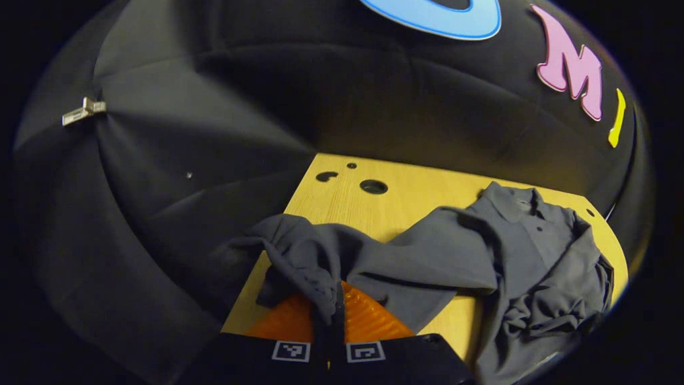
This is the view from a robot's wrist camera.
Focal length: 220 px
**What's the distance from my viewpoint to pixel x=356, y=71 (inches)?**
13.4in.

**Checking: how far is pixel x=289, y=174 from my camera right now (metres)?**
0.503m.

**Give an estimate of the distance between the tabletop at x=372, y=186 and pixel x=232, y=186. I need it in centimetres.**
30.9cm.

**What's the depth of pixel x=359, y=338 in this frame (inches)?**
2.8in.

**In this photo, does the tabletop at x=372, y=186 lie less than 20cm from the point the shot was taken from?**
No.

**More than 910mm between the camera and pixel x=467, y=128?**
No.

